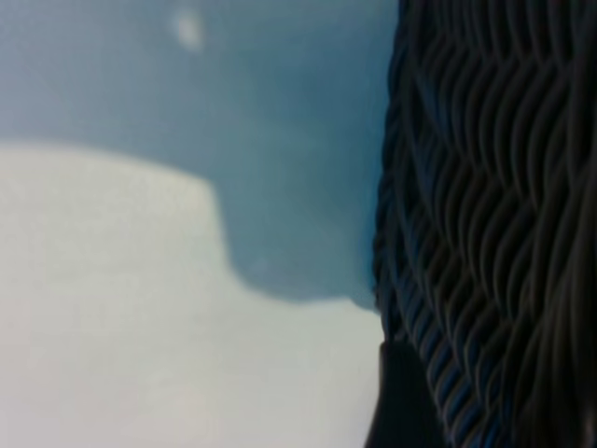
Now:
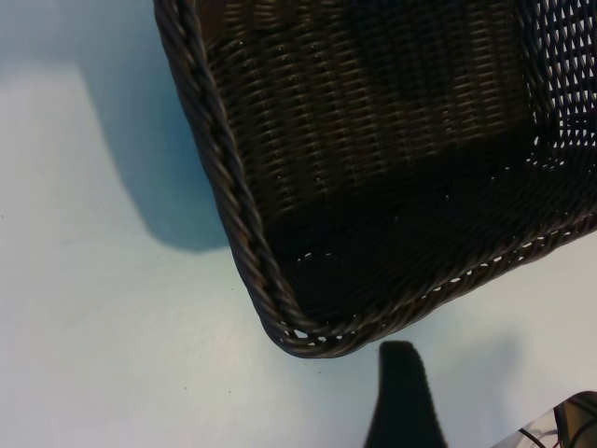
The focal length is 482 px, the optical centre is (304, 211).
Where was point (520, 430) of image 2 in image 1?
out of view
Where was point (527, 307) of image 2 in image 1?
out of view
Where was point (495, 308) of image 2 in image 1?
out of view
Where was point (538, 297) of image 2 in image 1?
out of view
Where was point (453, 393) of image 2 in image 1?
out of view
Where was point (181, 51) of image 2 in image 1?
moved
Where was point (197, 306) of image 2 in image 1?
out of view
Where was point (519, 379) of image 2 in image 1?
out of view
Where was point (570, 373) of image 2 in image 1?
out of view
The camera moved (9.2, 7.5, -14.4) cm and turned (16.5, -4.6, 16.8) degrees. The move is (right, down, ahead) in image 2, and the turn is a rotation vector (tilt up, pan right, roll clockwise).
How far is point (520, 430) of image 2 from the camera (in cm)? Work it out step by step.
Same point in image 1: out of view, so can't triangulate
Depth ~ 32.8 cm
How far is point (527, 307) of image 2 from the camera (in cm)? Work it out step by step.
Same point in image 1: out of view, so can't triangulate
Depth ~ 30.7 cm
